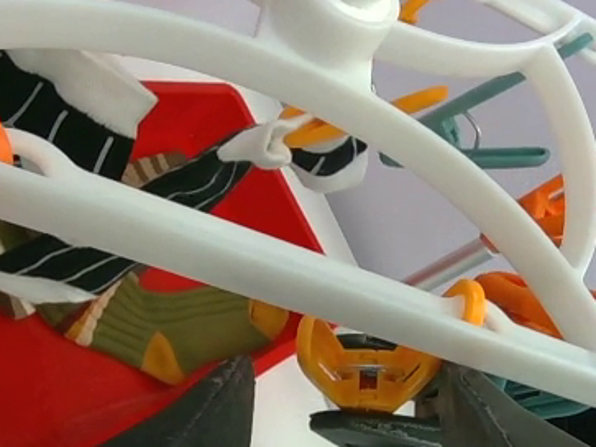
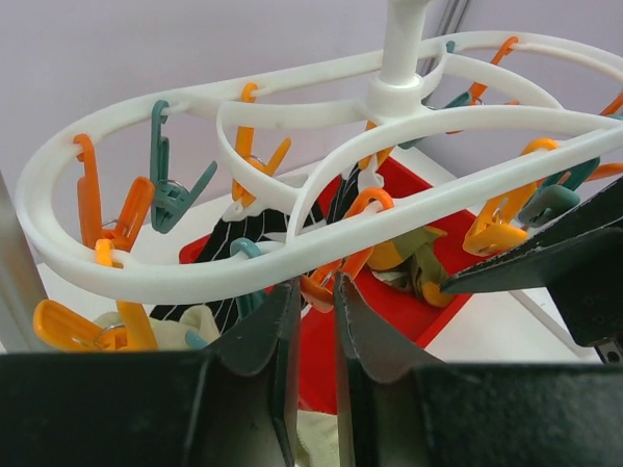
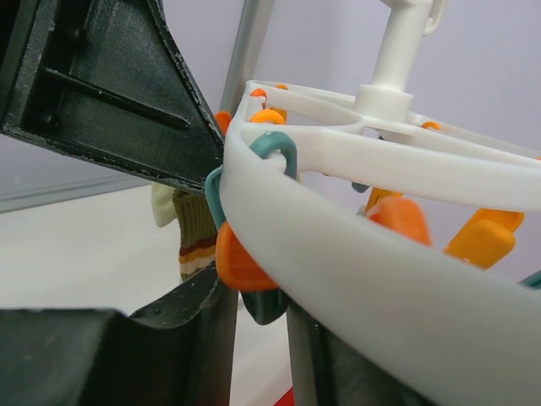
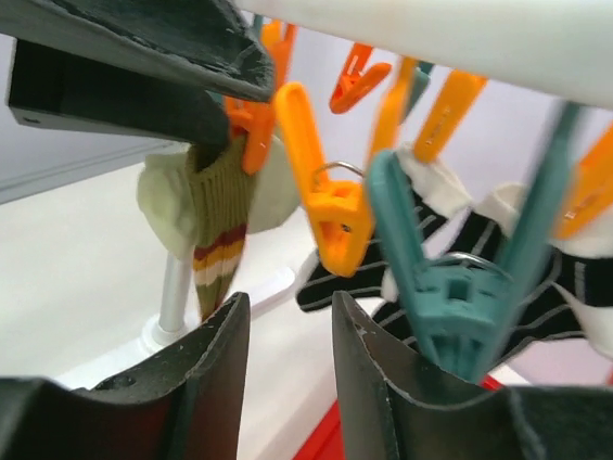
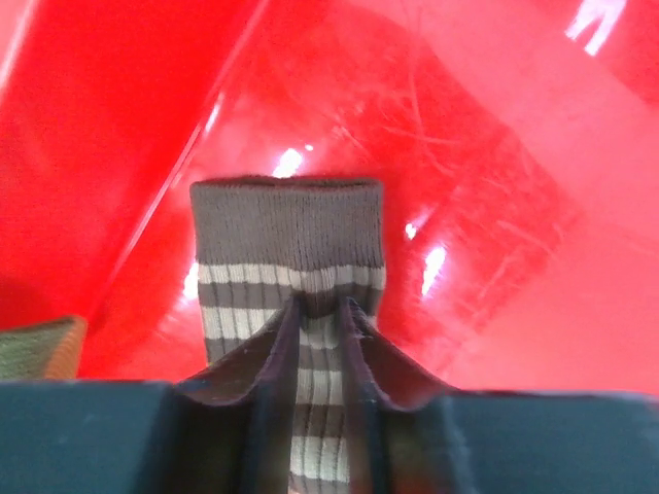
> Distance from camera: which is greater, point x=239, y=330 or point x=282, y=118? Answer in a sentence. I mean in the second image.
Point x=282, y=118 is the more distant one.
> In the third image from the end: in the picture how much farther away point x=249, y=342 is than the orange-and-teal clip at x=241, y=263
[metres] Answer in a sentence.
It's 0.405 m farther away.
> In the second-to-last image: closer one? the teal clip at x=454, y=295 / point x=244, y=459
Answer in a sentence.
The teal clip at x=454, y=295 is the nearer one.
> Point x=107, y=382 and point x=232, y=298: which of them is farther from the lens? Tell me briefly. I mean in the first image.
Probably point x=232, y=298.
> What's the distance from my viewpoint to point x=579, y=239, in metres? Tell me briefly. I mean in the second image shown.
Around 0.184 m.
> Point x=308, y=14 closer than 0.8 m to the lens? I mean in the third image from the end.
Yes
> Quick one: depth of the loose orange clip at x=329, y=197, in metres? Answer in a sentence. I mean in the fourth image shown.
I'd estimate 0.130 m.
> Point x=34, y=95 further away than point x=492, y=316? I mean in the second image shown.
No
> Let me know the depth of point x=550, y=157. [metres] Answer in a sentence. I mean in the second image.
I'd estimate 0.164 m.
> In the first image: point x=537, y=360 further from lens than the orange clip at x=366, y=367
No
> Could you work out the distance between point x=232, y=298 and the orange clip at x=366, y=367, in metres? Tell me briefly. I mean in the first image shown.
About 0.521 m, straight-line.
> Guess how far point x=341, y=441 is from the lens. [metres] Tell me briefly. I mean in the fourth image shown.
About 0.430 m.
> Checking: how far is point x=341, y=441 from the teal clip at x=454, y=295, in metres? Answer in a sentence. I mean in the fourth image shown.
I get 0.377 m.
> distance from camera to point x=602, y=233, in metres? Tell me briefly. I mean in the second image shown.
Somewhere near 0.181 m.
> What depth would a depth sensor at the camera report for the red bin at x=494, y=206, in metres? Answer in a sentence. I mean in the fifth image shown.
It's about 0.135 m away.
